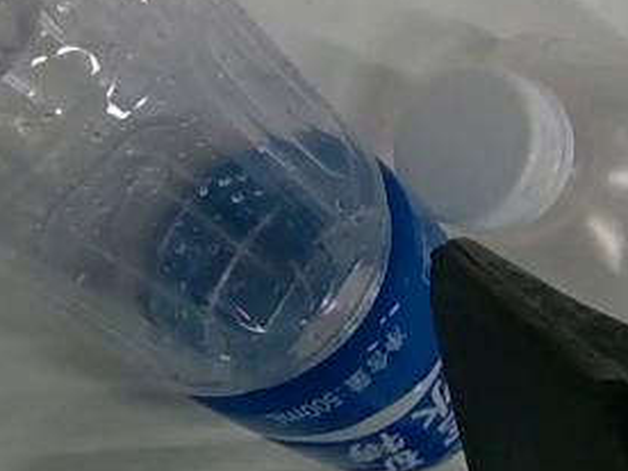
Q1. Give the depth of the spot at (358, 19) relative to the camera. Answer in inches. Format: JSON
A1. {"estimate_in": 9.3}

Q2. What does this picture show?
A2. It shows a close-up of a clear plastic bottle with a blue label, with a white cap beside it and a dark gripper finger at the lower right.

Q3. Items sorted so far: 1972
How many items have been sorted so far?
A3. 1972 items have been sorted so far.

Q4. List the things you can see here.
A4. A clear bottle with a blue label, a white cap on what looks like another clear bottle, a black gripper finger and a pale surface.

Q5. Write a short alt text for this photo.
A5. A clear plastic bottle with a blue label lies near a white cap and a black gripper finger.

